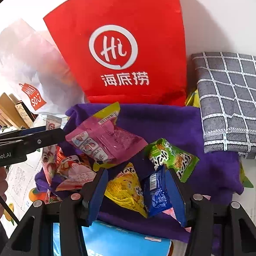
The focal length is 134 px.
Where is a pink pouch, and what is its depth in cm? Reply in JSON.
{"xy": [108, 140], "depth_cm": 19.7}
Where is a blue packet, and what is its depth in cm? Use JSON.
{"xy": [155, 193], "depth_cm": 15.8}
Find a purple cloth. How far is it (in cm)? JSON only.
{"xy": [166, 123], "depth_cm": 25.1}
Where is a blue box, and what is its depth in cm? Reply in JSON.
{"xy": [125, 250], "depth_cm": 10.4}
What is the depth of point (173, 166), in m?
0.167
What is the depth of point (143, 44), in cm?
16.3
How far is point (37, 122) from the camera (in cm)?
39.1
